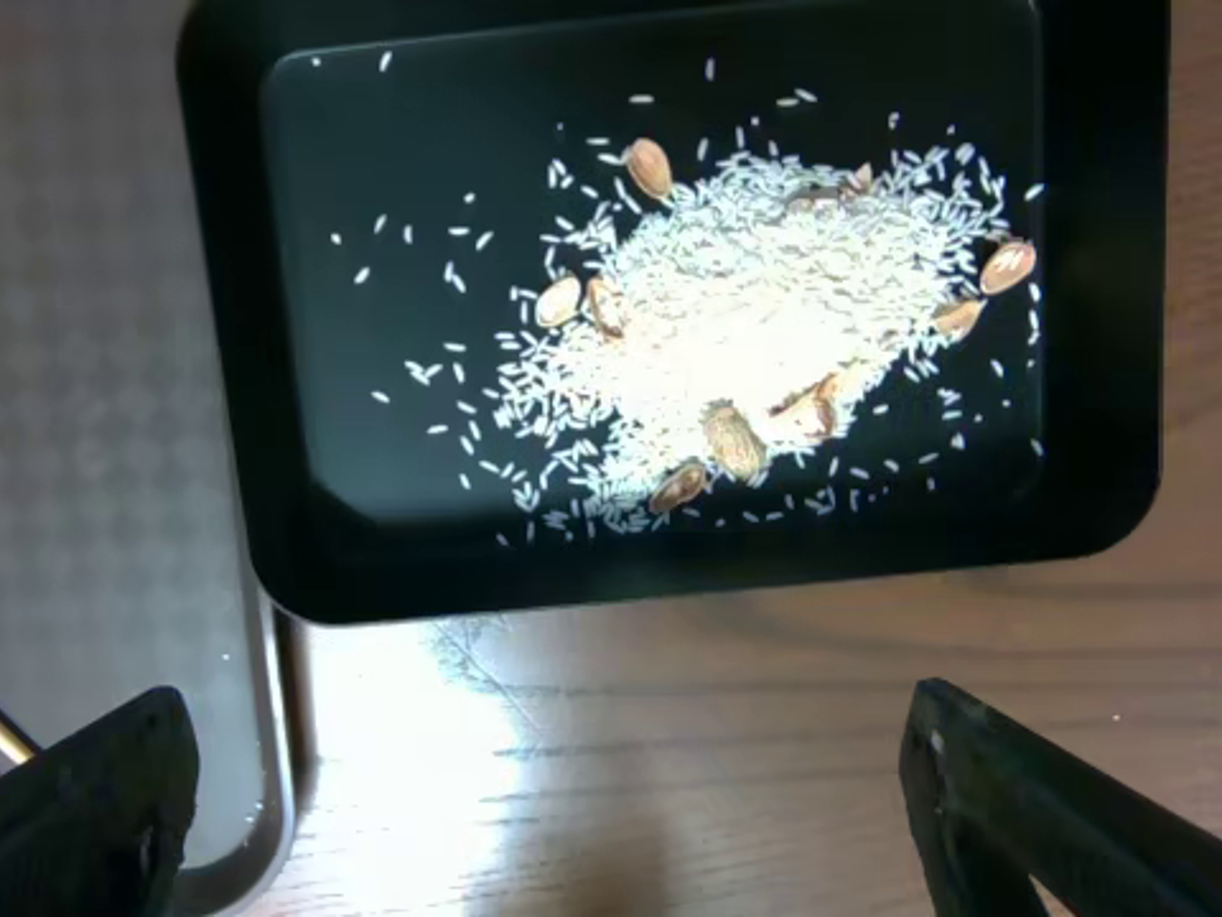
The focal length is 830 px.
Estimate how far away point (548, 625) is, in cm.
29.3
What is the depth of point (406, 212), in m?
0.27
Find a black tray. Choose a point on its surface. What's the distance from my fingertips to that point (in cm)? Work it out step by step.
Where the fingertips would meet: pixel (530, 758), depth ≈ 9.5 cm
Black tray: pixel (332, 141), depth ≈ 26.4 cm
Forward = object depth - fingertip depth = 26.4 - 9.5 = 16.9 cm
Right of the fingertips ≈ -6.4 cm
Down from the fingertips ≈ -13.5 cm
Total distance = √(forward² + right² + down²) = √(16.9² + (-6.4)² + (-13.5)²) = 22.6 cm
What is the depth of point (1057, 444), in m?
0.28
